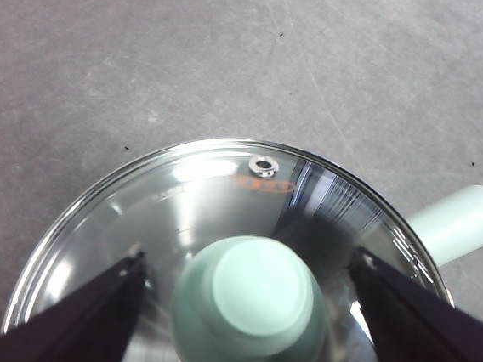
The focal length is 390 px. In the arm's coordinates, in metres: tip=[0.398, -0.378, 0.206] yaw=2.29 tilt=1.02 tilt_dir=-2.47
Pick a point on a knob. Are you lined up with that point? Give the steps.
Knob: pixel (256, 296)
Going straight down, the gripper lands at: (252, 261)
Gap right in the image ≈ 0.000 m
Gap up in the image ≈ -0.017 m
Image right, in the arm's axes = (cos(yaw), sin(yaw)) = (cos(2.29), sin(2.29)) = (-0.659, 0.752)
Image up, in the arm's axes = (-sin(yaw), cos(yaw)) = (-0.752, -0.659)
Move = gap right * image right + gap up * image up = 0.000 * (-0.659, 0.752) + (-0.017) * (-0.752, -0.659) = (0.013, 0.011) m
New position = tip + move = (0.398, -0.378) + (0.013, 0.011) = (0.411, -0.367) m
Distance to move = sqrt(0.013^2 + 0.011^2) = 0.017 m
Lined up (within 0.02 m)? 0.017 < 0.02, so yes
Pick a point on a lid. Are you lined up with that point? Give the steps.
Lid: pixel (226, 194)
Going straight down, the gripper lands at: (252, 261)
Gap right in the image ≈ -0.010 m
Gap up in the image ≈ 0.039 m
Image right, in the arm's axes = (cos(yaw), sin(yaw)) = (cos(2.29), sin(2.29)) = (-0.659, 0.752)
Image up, in the arm's axes = (-sin(yaw), cos(yaw)) = (-0.752, -0.659)
Move = gap right * image right + gap up * image up = -0.010 * (-0.659, 0.752) + 0.039 * (-0.752, -0.659) = (-0.023, -0.033) m
New position = tip + move = (0.398, -0.378) + (-0.023, -0.033) = (0.375, -0.411) m
Distance to move = sqrt((-0.023)^2 + (-0.033)^2) = 0.040 m
Lined up (within 0.02 m)? 0.040 >= 0.02, so no
